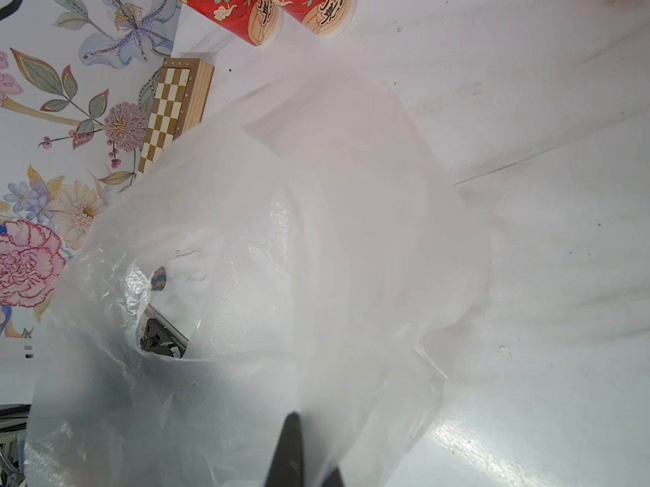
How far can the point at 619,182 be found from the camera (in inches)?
9.55

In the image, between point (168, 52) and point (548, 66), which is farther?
point (168, 52)

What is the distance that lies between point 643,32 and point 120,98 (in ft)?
2.496

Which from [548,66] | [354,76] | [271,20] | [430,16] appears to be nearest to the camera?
[548,66]

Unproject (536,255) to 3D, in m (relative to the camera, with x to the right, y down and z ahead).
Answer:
(0.156, 0.008, 0.265)

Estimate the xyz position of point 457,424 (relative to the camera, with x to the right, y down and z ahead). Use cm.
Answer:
(10.7, 13.7, 28.5)

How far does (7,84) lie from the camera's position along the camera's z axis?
521mm

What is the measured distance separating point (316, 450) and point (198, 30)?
2.204 feet

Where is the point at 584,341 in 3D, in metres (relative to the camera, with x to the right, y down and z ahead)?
(0.176, 0.063, 0.245)

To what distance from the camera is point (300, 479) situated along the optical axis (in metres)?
0.070

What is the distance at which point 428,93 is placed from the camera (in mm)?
325

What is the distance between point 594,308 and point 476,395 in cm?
10.1

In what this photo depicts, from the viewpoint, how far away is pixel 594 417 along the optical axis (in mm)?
239

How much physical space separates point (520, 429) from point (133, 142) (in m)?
0.770

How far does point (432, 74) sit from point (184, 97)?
1.305ft

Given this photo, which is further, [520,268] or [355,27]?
[355,27]

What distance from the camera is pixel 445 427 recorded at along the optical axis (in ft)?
0.953

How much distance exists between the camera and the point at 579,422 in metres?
0.243

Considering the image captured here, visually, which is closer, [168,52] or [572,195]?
[572,195]

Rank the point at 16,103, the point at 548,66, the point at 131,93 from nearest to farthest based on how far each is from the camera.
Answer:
the point at 548,66, the point at 16,103, the point at 131,93

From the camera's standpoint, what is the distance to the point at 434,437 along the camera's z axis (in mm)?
295

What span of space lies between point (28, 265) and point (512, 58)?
2.611 ft

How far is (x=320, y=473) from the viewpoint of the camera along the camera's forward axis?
0.071 m
